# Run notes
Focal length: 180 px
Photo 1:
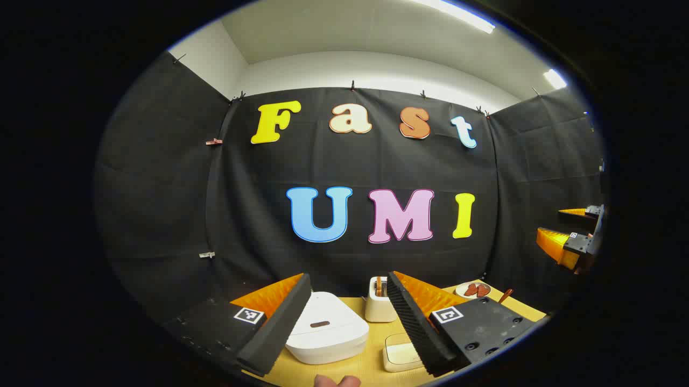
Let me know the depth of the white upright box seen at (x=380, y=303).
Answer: 47.8 cm from the camera.
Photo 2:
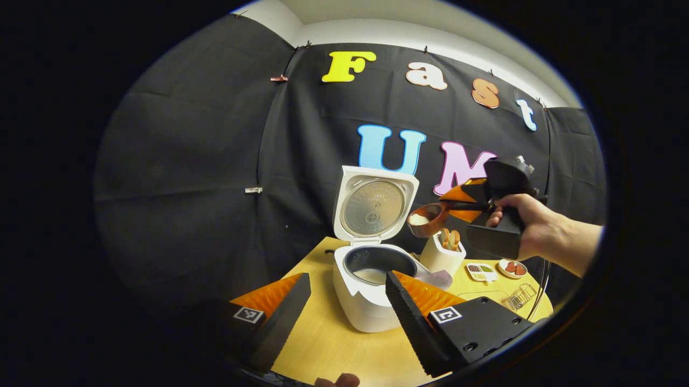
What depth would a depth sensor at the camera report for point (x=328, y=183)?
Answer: 82.9 cm from the camera.
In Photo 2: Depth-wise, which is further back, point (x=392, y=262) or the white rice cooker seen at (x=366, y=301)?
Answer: Point (x=392, y=262) is deeper.
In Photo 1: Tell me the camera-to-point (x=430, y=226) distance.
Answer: 79.3 cm.
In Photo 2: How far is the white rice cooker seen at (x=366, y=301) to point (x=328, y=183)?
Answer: I get 65.5 cm.
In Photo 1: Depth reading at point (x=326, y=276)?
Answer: Around 80.3 cm.
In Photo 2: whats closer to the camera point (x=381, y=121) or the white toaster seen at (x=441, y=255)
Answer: It looks like the white toaster seen at (x=441, y=255) is nearer.
